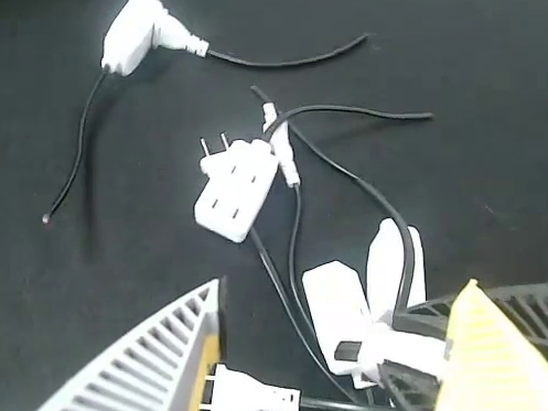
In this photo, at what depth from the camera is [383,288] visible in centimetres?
25.1

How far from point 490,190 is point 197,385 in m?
0.264

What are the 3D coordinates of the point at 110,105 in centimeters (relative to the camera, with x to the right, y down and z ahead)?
(-10.5, -6.4, 31.8)

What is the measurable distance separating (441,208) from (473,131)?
0.229 feet

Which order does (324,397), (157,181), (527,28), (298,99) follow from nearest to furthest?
(324,397) → (157,181) → (298,99) → (527,28)

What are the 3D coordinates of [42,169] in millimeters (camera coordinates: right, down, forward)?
(-135, -21, 287)

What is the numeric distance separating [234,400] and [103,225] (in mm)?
119

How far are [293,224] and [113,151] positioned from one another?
0.386 feet

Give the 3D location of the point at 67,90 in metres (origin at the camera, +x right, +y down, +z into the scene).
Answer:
(-0.133, -0.074, 0.320)

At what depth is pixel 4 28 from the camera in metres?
0.343

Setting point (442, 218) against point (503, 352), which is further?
point (442, 218)

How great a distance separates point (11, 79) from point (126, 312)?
180 mm

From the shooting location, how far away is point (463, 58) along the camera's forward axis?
376mm

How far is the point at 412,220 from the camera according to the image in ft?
0.975

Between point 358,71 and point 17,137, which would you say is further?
point 358,71

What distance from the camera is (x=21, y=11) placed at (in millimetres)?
354

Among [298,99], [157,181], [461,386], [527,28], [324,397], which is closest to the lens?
[461,386]

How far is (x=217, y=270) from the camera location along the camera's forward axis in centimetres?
26.7

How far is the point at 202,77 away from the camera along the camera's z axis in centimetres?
34.0

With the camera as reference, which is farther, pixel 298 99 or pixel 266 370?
pixel 298 99

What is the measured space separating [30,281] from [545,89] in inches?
14.13

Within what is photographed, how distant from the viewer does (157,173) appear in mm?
295

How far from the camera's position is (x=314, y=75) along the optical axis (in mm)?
351
